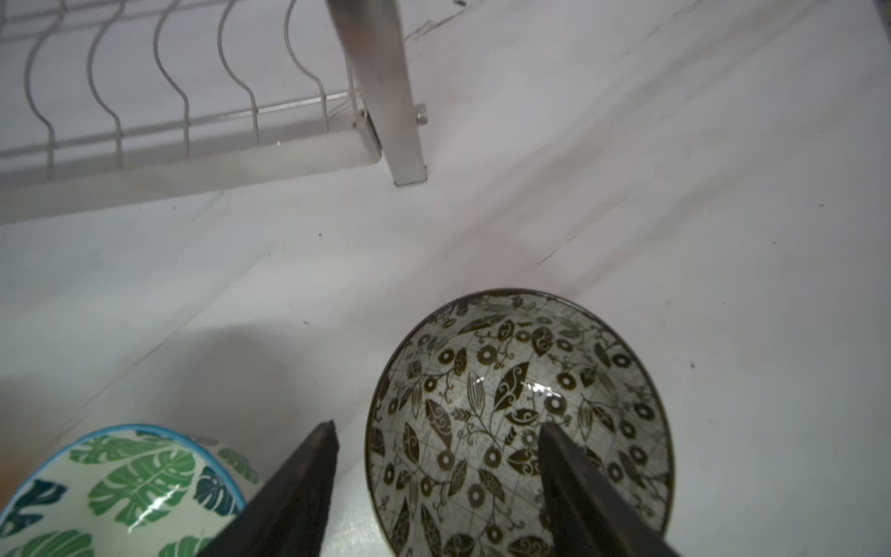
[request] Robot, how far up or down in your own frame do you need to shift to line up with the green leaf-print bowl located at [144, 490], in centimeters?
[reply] down by 8.2 cm
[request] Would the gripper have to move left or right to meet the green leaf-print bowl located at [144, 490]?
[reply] left
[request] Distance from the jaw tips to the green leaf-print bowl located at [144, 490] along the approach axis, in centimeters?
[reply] 3.3 cm
